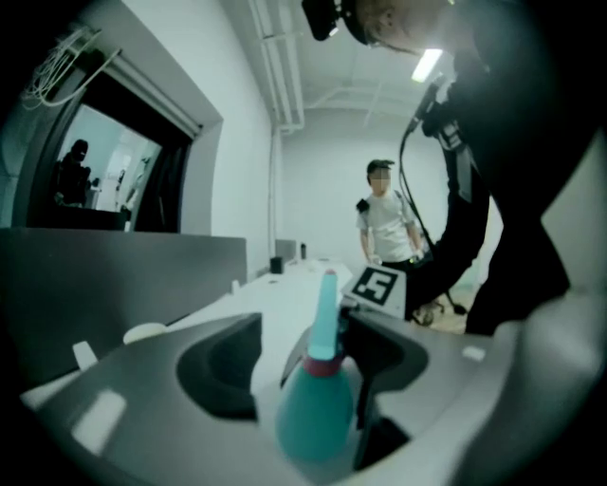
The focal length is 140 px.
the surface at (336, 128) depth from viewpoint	2.028 m.
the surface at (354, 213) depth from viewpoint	2.053 m.
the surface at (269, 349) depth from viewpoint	0.255 m.
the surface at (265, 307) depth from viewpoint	0.464 m.
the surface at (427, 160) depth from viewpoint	1.849 m.
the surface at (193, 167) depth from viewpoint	0.676 m.
